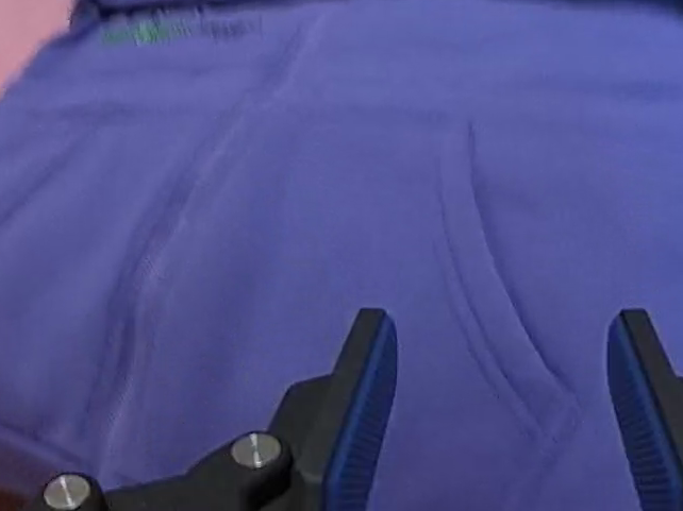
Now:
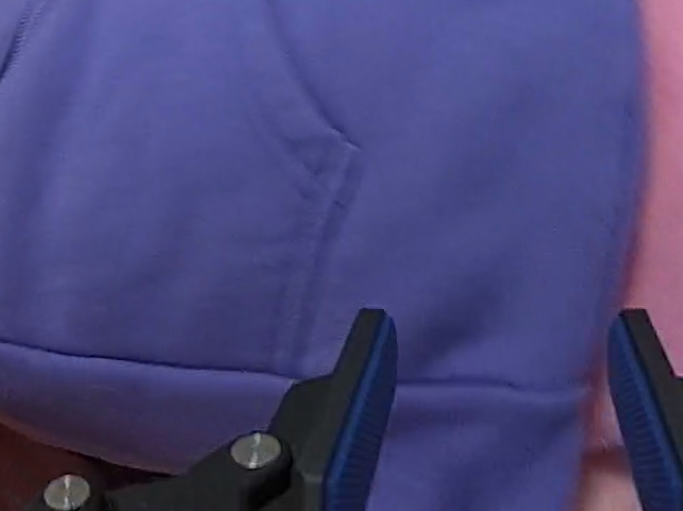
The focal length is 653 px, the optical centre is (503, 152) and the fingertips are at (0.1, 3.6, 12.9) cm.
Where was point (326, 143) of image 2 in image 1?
[548, 391]
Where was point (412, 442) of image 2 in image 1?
out of view
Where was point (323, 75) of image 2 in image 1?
[546, 328]
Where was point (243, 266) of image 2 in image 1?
[466, 482]
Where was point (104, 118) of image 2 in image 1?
[304, 317]
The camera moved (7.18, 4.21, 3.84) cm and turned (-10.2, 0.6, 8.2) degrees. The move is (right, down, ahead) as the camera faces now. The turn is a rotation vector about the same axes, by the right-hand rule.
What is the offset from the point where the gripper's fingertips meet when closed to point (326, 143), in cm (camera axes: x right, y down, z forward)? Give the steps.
Same point in image 1: (548, 391)
Lens distortion: small
Corrected for the turn = (548, 391) rotated by (10.2, -0.6, -8.2) degrees = (563, 258)
Disparity in x = 563 - 326 = 237 px
Pixels from centre = 563 - 503 = 60 px
Depth = (focal length * move right - pixels from centre * move ahead) / disparity = (653 * 7.18 - 60 * 3.84) / 237 = (4688.54 - 230.4) / 237 = 4458.14 / 237 = 18.8 cm
Right of the camera = (x - centre x) * depth / focal length = (326 - 503) * 18.8 / 653 = -5.1 cm
Down from the camera = (y - centre y) * depth / focal length = (143 - 152) * 18.8 / 653 = -0.3 cm
From the fingertips = (right, down, depth) - fingertips = (-5.1, -0.3, 18.8) - (0.1, 3.6, 12.9) = (-5.2, -3.9, 5.9) cm
Between the fingers? no
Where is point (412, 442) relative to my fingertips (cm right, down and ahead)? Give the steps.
Same point in image 1: out of view, so can't triangulate
Estimated depth ≈ 15.4 cm
Right of the camera ≈ -2.3 cm
Down from the camera ≈ 7.4 cm
From the fingertips = (right, down, depth) - fingertips = (-2.3, 7.4, 15.4) - (0.1, 3.6, 12.9) = (-2.4, 3.8, 2.5) cm
Between the fingers? no
